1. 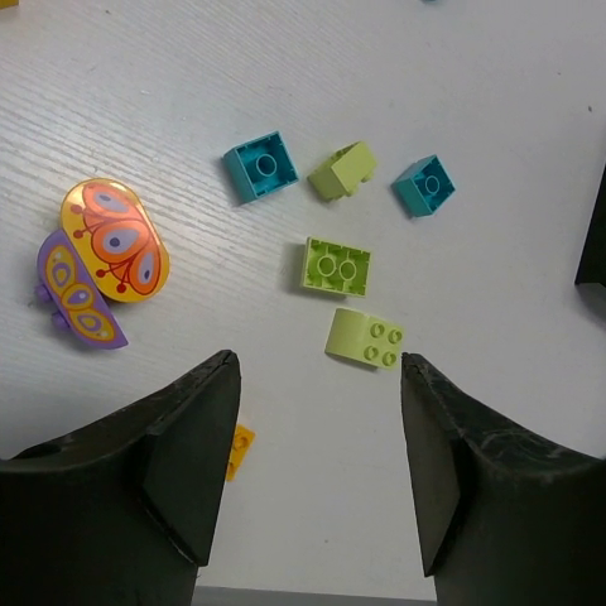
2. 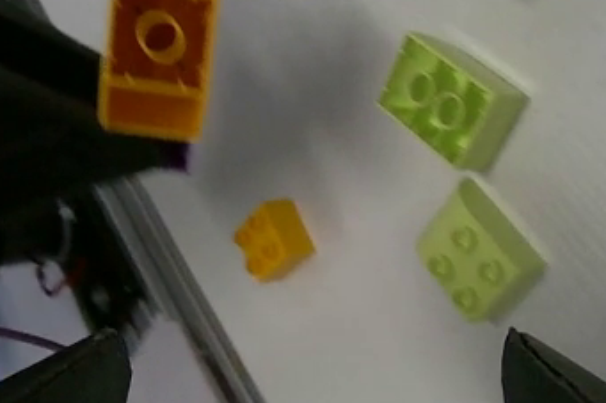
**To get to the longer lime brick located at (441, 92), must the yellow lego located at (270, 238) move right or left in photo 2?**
right

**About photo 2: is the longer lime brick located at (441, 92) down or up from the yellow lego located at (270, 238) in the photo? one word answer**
up

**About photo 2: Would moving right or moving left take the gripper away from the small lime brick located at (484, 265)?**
left

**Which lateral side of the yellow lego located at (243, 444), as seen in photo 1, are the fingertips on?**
right

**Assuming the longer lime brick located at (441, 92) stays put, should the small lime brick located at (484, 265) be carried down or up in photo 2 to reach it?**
up

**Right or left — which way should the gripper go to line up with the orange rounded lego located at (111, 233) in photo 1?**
left

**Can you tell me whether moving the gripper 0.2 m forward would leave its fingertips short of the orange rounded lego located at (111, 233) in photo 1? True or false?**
false

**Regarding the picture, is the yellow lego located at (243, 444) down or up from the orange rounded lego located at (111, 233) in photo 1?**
down

